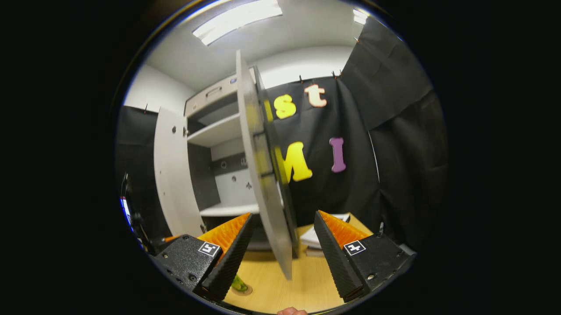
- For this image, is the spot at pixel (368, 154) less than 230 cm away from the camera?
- Yep.
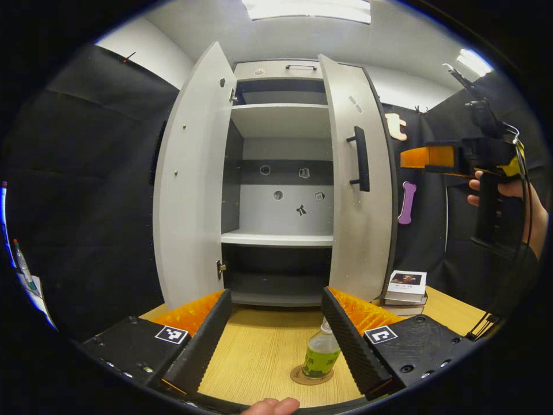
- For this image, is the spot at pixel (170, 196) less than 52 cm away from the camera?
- Yep.
